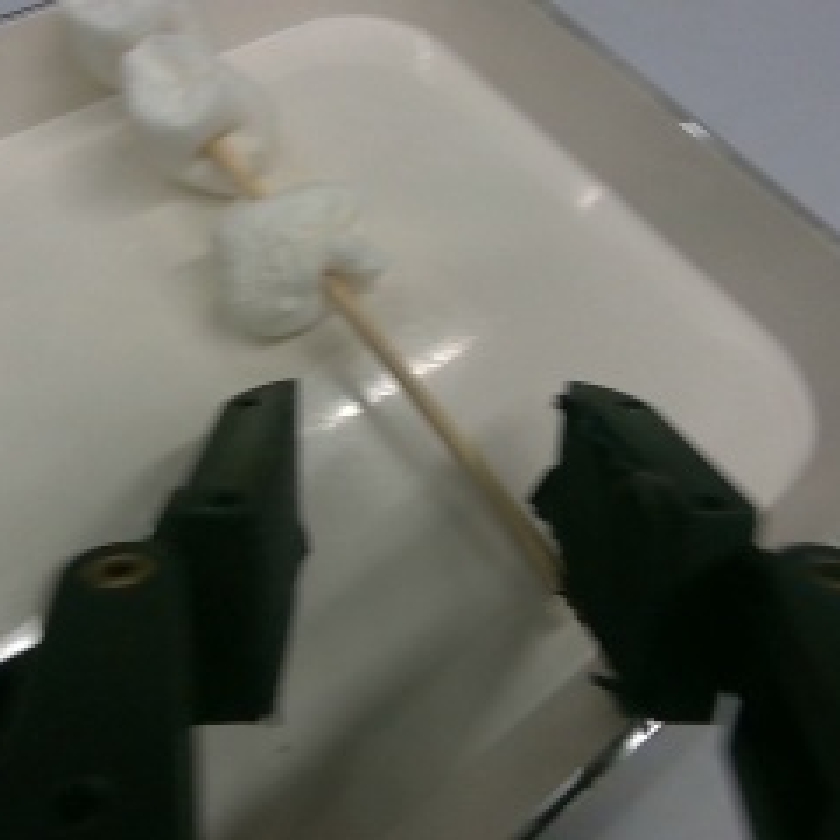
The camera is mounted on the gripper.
What 3D move in camera directions (left/right, up/down, forward/back) takes the wooden skewer located at (222, 155) to the position of the marshmallow located at (292, 239)? Answer in mm. Count right and down and forward as positive. Format: JSON
Answer:
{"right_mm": 13, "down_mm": 17, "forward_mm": -11}
Estimate the width of the marshmallow: is it above 47 millimetres? Format: JSON
Answer:
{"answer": false}
